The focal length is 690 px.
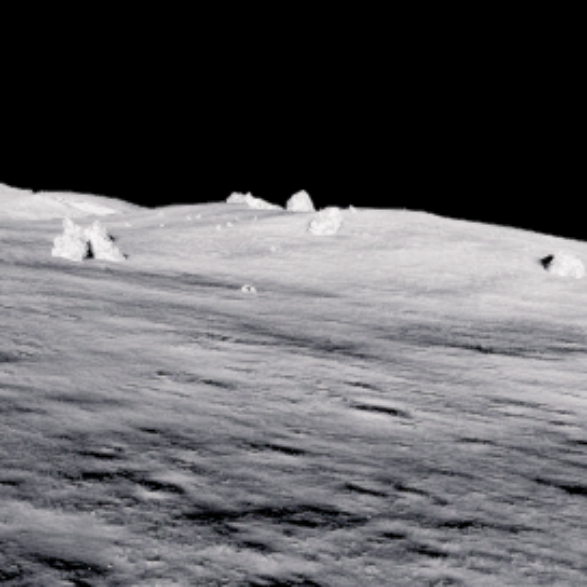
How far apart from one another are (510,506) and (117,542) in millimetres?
7086

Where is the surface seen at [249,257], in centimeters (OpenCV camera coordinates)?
(-421, -289, 6463)

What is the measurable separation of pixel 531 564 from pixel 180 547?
4.98 meters

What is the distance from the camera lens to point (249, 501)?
10417mm

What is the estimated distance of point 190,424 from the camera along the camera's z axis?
1456 centimetres

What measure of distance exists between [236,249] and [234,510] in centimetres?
5894

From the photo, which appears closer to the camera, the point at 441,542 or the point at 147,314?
the point at 441,542

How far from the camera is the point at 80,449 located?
11814mm

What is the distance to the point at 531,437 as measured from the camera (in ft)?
58.2

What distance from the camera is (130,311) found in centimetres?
3147

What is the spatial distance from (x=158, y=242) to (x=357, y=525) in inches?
2502

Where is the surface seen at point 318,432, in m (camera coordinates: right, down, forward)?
(0.54, 3.19, 15.30)

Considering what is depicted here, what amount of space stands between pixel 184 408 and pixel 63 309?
15.7 meters

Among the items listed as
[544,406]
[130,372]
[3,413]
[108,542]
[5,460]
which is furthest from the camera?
[544,406]

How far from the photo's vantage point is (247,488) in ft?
36.1

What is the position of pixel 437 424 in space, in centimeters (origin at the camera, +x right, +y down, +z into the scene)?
(369, 346, 1778)

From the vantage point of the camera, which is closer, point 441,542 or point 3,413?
point 441,542

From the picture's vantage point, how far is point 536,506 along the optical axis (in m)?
12.2

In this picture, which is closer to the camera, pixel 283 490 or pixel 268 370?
pixel 283 490

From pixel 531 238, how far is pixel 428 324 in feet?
137

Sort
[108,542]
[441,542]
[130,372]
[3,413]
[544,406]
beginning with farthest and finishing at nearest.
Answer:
[544,406] > [130,372] > [3,413] > [441,542] > [108,542]

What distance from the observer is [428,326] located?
39837 millimetres

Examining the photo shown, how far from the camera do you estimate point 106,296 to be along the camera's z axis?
36022mm
